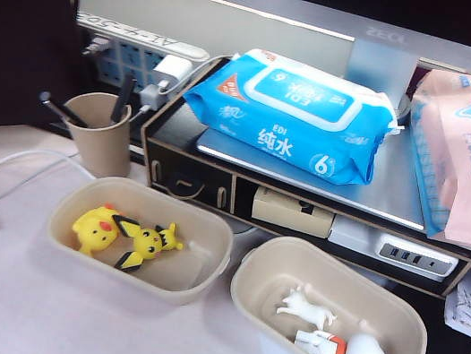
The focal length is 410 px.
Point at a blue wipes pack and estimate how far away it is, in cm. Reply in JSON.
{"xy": [312, 118], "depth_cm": 40.0}
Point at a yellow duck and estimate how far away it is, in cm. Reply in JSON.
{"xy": [96, 228], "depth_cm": 42.9}
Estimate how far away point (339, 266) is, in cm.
42.9
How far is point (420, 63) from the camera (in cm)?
49.2
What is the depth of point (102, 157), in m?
0.49
